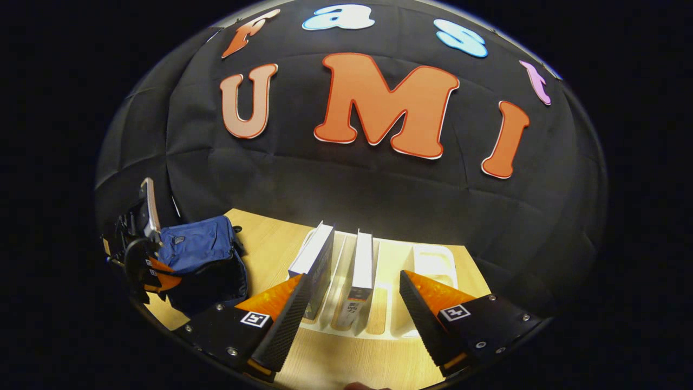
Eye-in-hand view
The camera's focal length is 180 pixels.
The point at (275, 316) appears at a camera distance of seven centimetres.
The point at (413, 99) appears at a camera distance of thirty-four centimetres.
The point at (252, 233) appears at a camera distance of fifty-nine centimetres.
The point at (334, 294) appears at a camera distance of thirty-nine centimetres.
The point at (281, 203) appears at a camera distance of sixty-three centimetres.
